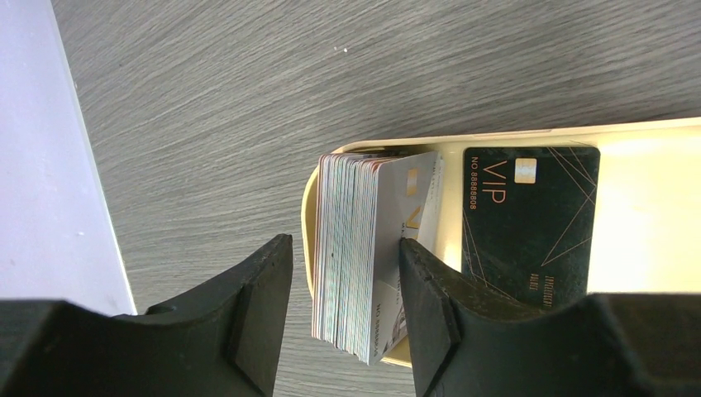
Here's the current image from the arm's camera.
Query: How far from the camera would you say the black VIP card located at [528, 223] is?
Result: 6.4 inches
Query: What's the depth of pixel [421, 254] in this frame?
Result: 4.6 inches
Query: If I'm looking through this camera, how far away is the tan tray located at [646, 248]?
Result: 5.7 inches
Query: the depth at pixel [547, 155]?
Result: 6.0 inches
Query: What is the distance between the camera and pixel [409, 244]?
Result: 5.1 inches
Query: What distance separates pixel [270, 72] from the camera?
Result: 8.8 inches
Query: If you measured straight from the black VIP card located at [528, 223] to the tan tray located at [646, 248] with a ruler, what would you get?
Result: 1.8 inches
